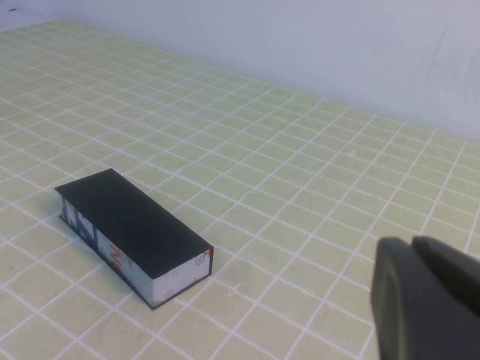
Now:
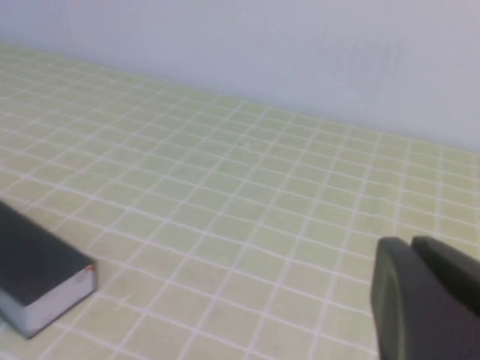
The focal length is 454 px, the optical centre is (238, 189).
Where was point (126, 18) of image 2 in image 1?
[240, 20]
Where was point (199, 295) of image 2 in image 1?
[307, 295]
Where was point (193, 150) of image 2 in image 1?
[299, 152]
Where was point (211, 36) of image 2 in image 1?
[323, 41]
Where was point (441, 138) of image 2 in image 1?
out of view
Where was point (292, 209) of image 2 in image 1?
[402, 222]
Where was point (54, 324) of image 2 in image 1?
[172, 302]
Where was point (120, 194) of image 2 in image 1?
[229, 188]
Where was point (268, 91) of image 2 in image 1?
[375, 100]
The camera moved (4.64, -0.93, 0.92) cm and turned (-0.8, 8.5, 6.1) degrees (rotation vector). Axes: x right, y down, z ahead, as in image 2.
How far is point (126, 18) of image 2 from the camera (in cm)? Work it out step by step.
In image 1: (240, 20)
Lens distortion: small
Without the rotation = (240, 20) rotated by (0.8, -8.5, -6.1) degrees = (153, 15)
Shift in x = 153 - 126 = 27 px
Pixels from centre = 153 - 238 = -85 px
Depth = (focal length * move right - pixels from centre * move ahead) / shift = (454 * 4.64 - (-85) * 0.92) / 27 = (2106.56 - (-78.2)) / 27 = 2184.76 / 27 = 80.9 cm
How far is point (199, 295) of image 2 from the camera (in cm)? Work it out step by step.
In image 1: (307, 295)
Lens distortion: small
Without the rotation = (307, 295) rotated by (0.8, -8.5, -6.1) degrees = (249, 283)
Shift in x = 249 - 199 = 50 px
Pixels from centre = 249 - 238 = 11 px
Depth = (focal length * move right - pixels from centre * move ahead) / shift = (454 * 4.64 - 11 * 0.92) / 50 = (2106.56 - 10.12) / 50 = 2096.44 / 50 = 41.9 cm
